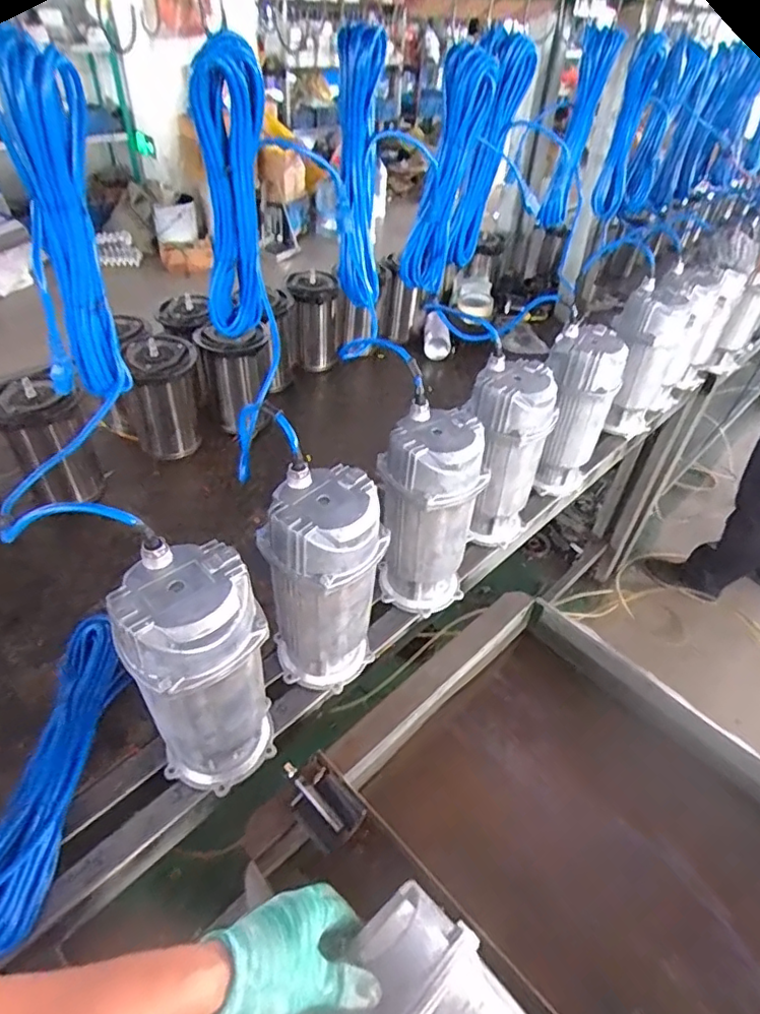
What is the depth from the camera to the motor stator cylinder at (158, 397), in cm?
110.9
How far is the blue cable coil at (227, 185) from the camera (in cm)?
75.2
